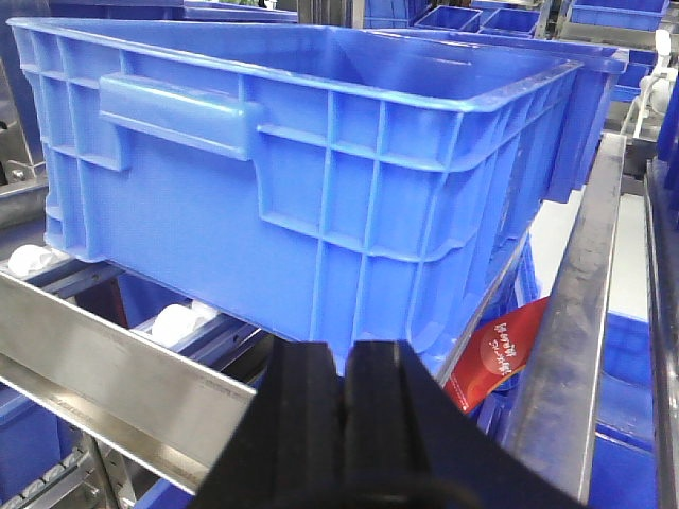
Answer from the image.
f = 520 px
[request] Let me know the depth of the large blue bin at 318,159. Give it in centimeters. Tell me briefly.
[reply] Estimated at 25.5 cm.
[request] Let me know the depth of the spot at 606,266. Give it in centimeters. Tell me briefly.
[reply] Estimated at 43.2 cm.
[request] Let me know the depth of the spot at 500,356. Give it in centimeters. Tell me briefly.
[reply] Estimated at 86.0 cm.
[request] Let me know the depth of the spot at 494,330. Give it in centimeters. Tell me briefly.
[reply] Estimated at 85.6 cm.
[request] Let me know the depth of the spot at 365,369. Give it in centimeters. Tell me briefly.
[reply] Estimated at 10.2 cm.
[request] Let me know the depth of the spot at 183,117. Give it in centimeters. Tell me briefly.
[reply] Estimated at 27.2 cm.
[request] What depth would a depth sensor at the camera report for the spot at 259,322? Give it in centimeters. Tell me briefly.
[reply] Somewhere near 32.6 cm.
[request] What distance separates the spot at 379,277 from the camera? Give it in centimeters. Tell me briefly.
[reply] Roughly 26.8 cm from the viewpoint.
